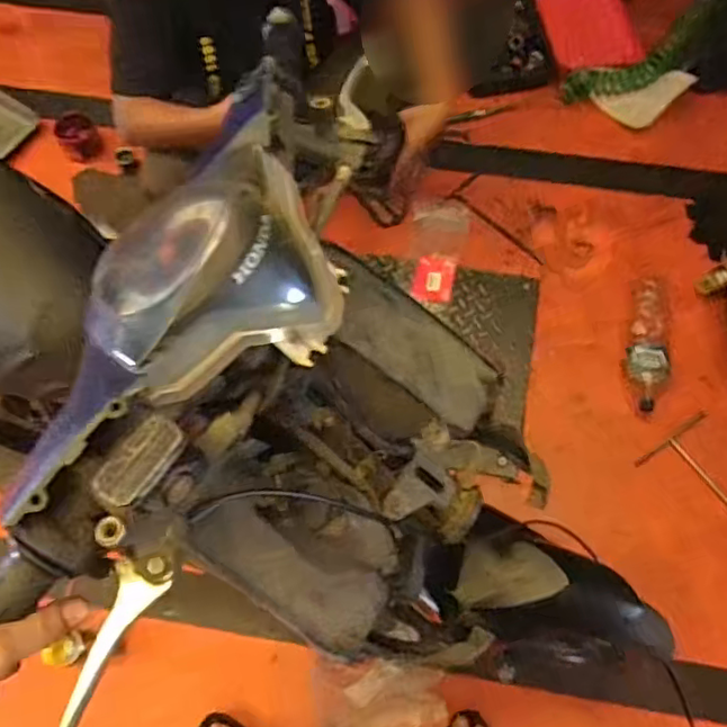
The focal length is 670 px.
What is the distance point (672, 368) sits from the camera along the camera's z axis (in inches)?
58.41

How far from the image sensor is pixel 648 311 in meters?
1.63

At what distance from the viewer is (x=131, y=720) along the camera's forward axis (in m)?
1.33

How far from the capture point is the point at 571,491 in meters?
1.56

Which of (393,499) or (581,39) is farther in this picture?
(581,39)

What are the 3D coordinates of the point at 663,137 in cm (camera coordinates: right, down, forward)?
(92.6, -69.3, 207.2)

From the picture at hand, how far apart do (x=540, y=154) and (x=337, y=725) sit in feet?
5.28

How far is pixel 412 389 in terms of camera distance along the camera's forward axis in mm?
672

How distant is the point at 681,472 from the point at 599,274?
0.57 meters

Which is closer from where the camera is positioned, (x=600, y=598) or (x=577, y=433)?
(x=600, y=598)

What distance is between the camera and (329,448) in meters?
0.60

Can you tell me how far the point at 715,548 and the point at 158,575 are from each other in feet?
4.26

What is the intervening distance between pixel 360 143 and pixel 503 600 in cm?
61.3

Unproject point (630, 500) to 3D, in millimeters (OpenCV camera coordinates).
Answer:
(595, 305, 1455)

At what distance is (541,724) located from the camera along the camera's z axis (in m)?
1.22

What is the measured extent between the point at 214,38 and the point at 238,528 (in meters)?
1.16

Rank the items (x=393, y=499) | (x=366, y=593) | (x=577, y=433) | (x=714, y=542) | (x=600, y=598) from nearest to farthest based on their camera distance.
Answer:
(x=393, y=499)
(x=366, y=593)
(x=600, y=598)
(x=714, y=542)
(x=577, y=433)

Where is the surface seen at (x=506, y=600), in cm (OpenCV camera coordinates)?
(19.0, 31.4, 86.7)

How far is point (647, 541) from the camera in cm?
143.1

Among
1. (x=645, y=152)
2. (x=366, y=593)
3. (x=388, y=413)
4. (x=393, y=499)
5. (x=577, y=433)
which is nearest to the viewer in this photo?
(x=393, y=499)

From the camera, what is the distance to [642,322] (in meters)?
1.54

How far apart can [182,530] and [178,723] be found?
1140 mm

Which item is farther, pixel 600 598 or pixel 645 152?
pixel 645 152
